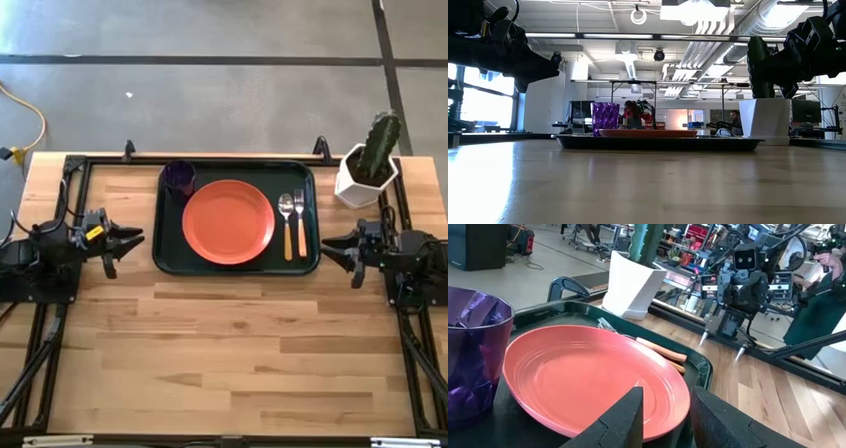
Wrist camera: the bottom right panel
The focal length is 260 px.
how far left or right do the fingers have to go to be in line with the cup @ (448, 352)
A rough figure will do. 164 mm left.
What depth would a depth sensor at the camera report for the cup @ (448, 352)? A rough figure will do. 199 mm.
